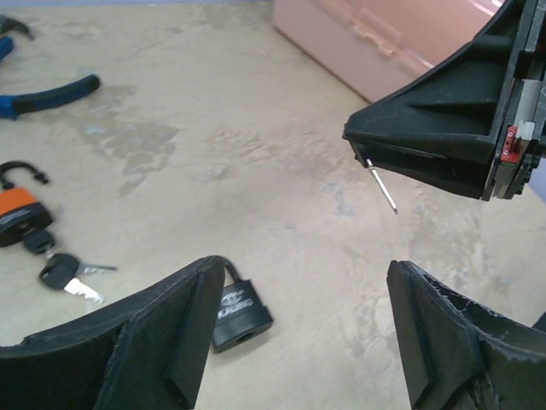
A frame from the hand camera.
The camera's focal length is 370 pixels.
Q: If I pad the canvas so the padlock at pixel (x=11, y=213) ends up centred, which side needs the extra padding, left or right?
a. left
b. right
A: a. left
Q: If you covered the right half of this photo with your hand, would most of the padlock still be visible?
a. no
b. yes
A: b. yes
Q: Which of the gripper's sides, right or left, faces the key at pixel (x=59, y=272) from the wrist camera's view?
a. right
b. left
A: b. left
